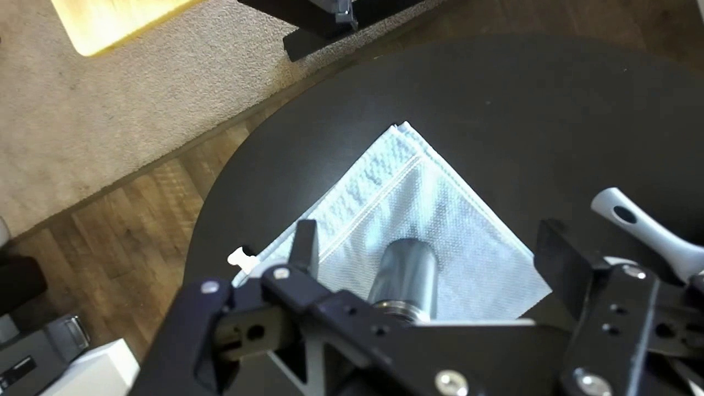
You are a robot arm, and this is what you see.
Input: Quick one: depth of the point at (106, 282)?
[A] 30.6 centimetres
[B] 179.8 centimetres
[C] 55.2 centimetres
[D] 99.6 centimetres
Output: [B]
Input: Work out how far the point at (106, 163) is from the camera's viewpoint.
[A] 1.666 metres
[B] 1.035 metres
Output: [A]
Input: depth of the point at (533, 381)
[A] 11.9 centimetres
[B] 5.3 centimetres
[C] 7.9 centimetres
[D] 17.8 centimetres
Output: [C]
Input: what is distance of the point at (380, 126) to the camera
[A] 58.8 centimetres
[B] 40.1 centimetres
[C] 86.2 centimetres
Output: [A]
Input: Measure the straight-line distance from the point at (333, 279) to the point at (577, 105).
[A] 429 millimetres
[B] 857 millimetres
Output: [A]
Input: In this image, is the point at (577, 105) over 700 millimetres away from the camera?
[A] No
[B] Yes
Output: [A]
